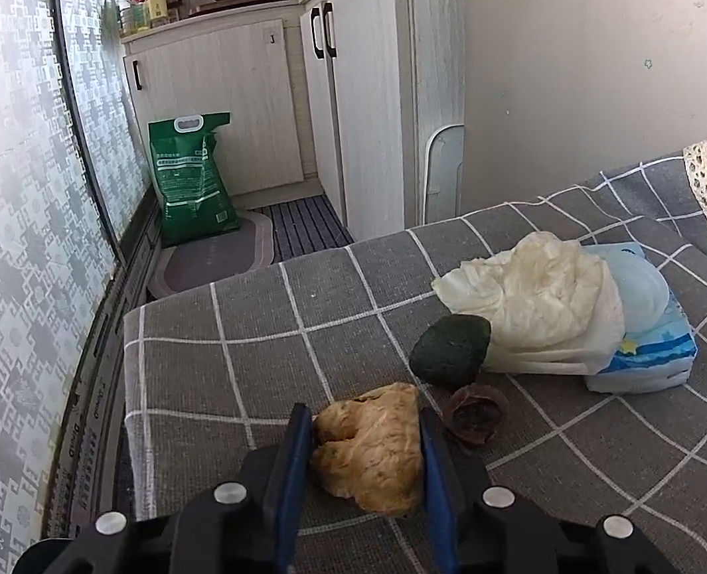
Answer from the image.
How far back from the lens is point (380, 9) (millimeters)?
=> Point (380, 9) sits about 485 millimeters away.
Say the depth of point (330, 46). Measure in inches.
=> Looks like 32 inches.
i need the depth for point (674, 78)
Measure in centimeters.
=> I'd estimate 18 centimeters.
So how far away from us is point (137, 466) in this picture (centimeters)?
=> About 9 centimeters.
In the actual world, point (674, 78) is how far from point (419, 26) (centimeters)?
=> Roughly 36 centimeters in a straight line.
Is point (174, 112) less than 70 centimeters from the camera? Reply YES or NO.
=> NO.
